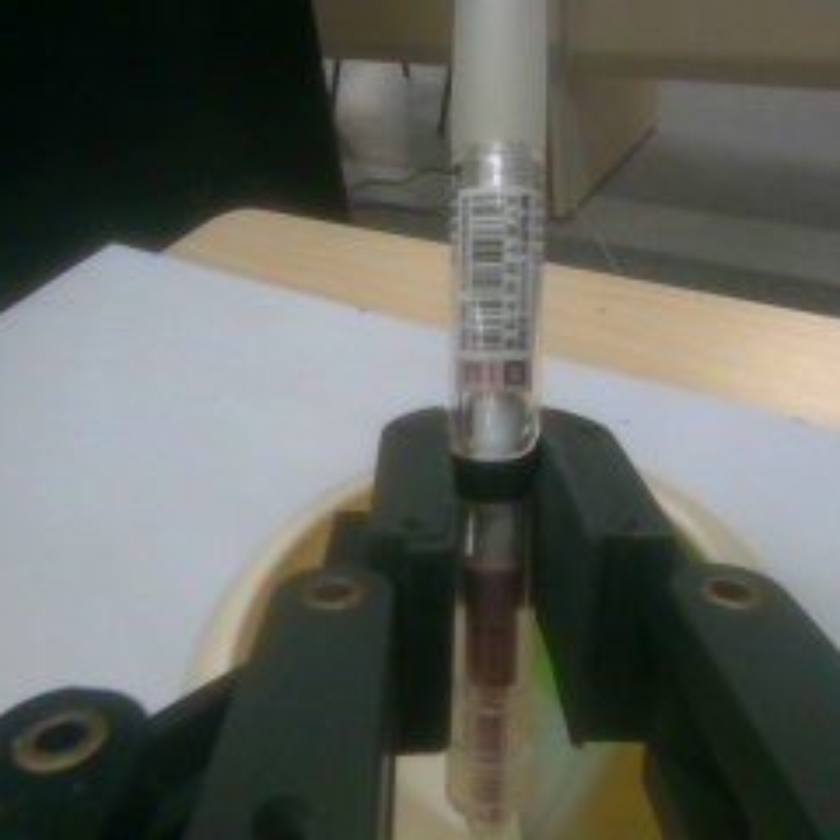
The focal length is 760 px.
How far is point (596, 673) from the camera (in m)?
0.07
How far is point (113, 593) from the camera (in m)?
0.26
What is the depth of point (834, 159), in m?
1.81
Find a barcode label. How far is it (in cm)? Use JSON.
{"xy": [498, 215], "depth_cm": 7.6}
